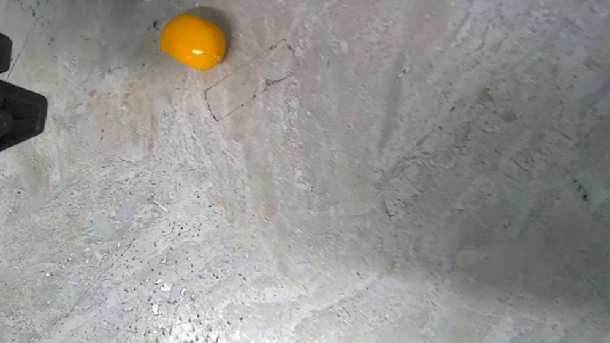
1. If you measured the little yellow fruit at 190,39 with a tape, what would you get along its longest side? Report lengths in mm. Roughly is fine.
Around 36 mm
2. Please report the distance between the lens and the little yellow fruit at 190,39. Report lengths in mm. Roughly is fine.
Around 214 mm
